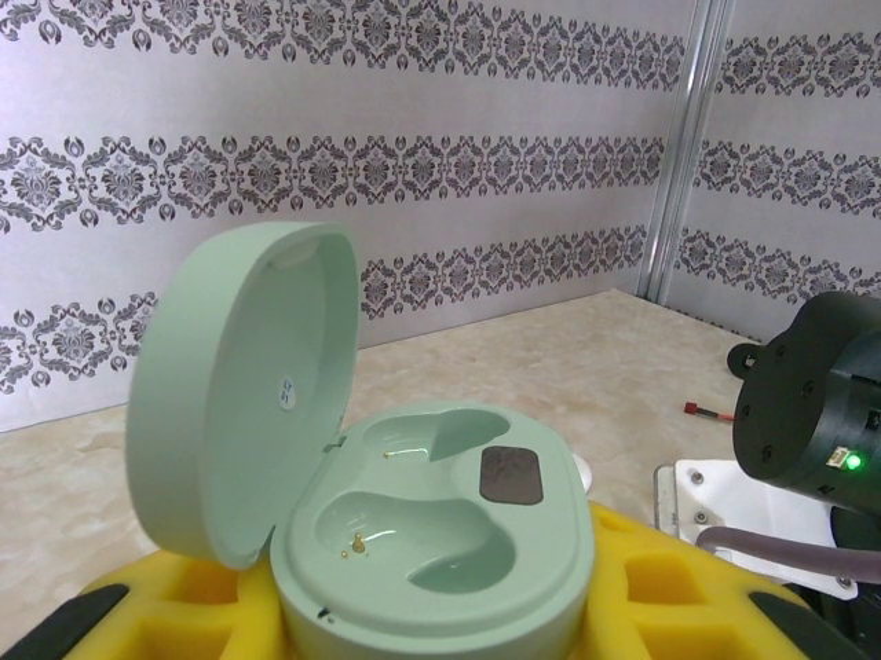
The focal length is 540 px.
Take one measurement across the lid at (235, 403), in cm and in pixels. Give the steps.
True span ≈ 4.0 cm
Endpoints: (194, 555), (285, 223)
Span in the image = sqrt((285 - 194)^2 + (555 - 223)^2) = 344 px
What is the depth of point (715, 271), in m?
0.83
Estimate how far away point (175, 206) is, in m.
0.48
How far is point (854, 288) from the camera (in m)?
0.69
